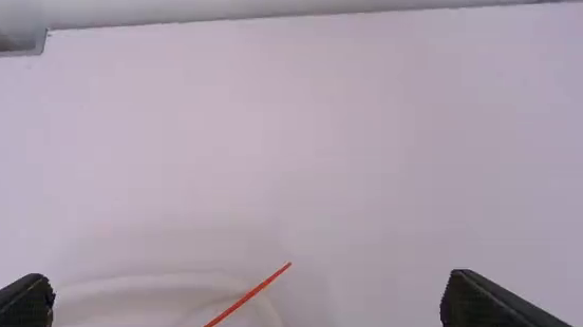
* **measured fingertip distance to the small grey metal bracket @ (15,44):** 43.2 cm
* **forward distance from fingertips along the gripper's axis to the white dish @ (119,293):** 13.9 cm
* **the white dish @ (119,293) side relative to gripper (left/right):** left
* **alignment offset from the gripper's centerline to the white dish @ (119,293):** left: 8.9 cm / down: 14.3 cm
